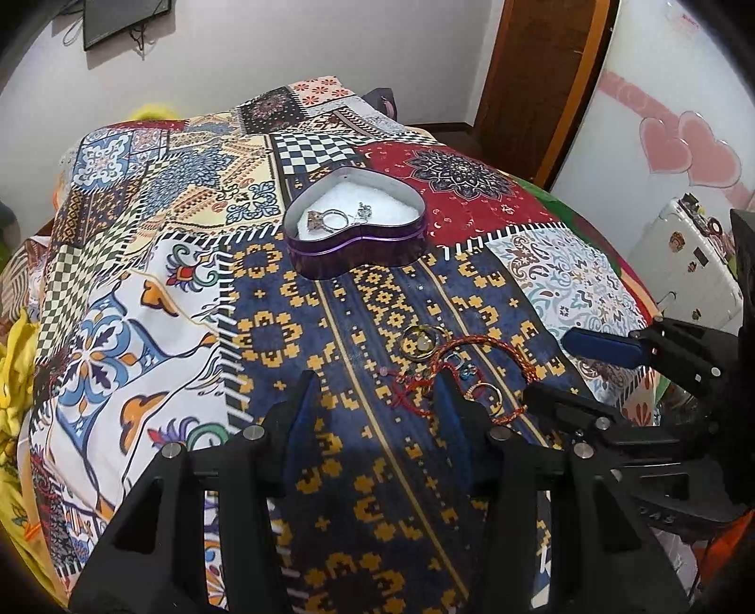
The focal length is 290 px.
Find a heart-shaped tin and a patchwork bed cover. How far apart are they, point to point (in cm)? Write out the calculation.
Heart-shaped tin: at (359, 236), depth ≈ 18.0 cm
Patchwork bed cover: at (142, 293), depth ≈ 14.5 cm
Difference in the image plane ≈ 14.9 cm
Depth difference = 18.0 - 14.5 = 3.5 cm
Total distance = √(difference in the image plane² + depth difference²) = √(14.9² + 3.5²) = 15.3 cm
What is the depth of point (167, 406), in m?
0.10
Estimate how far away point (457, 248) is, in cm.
20.4
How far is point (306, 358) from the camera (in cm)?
15.6
